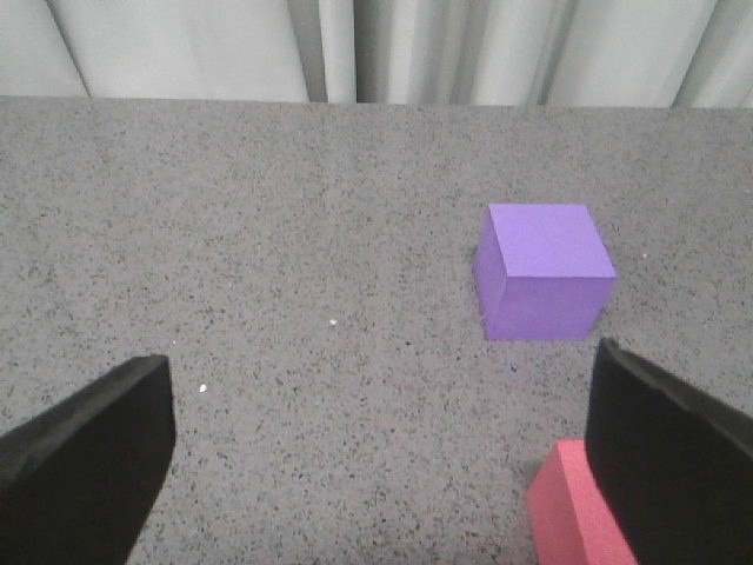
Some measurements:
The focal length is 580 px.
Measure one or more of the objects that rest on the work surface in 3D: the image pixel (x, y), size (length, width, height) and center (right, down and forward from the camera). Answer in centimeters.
purple cube: [547, 271]; [6.3, 6.1, 6.1]; [9.6, -0.4, 35.4] cm

